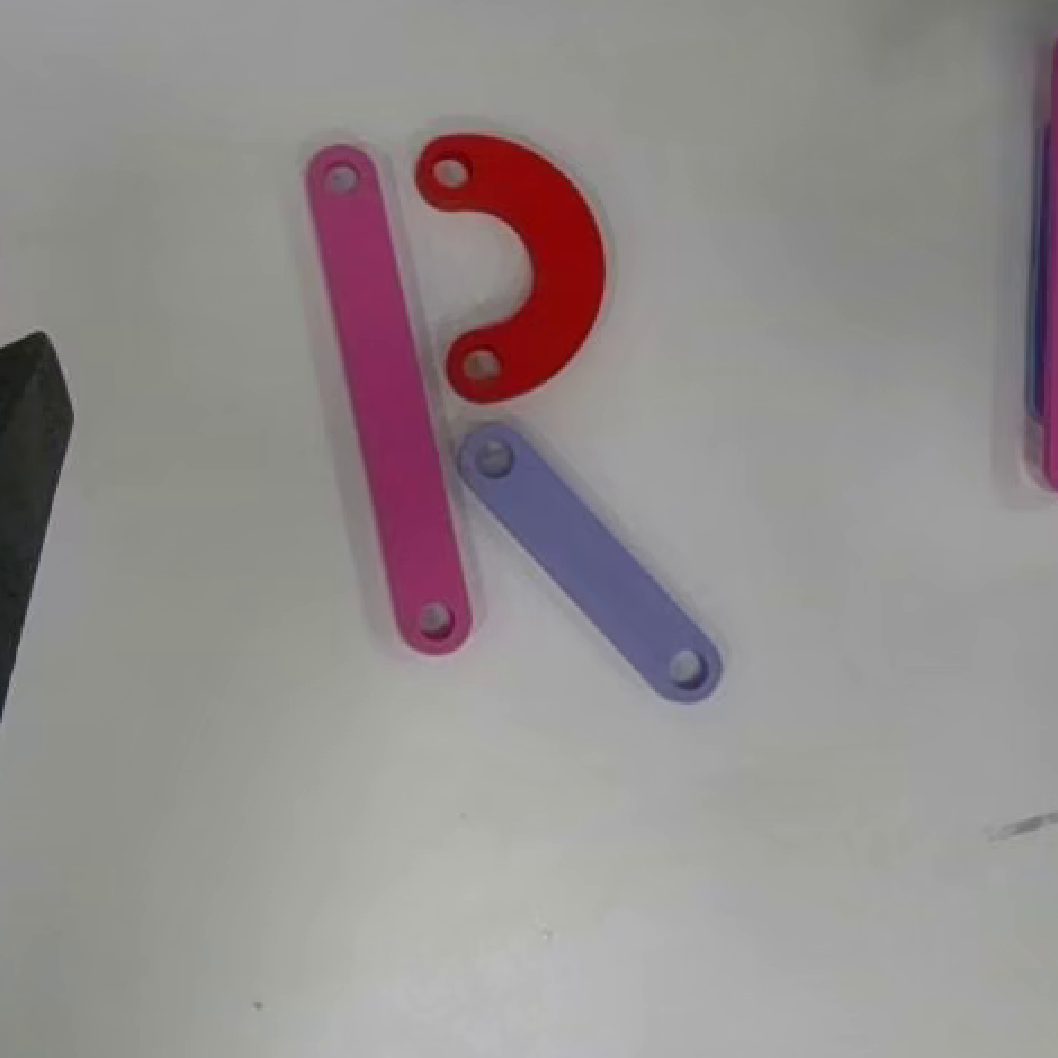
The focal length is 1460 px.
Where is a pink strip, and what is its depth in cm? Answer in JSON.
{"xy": [341, 174], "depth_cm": 36.7}
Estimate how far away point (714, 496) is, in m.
0.375
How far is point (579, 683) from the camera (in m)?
0.363
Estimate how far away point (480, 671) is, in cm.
35.9
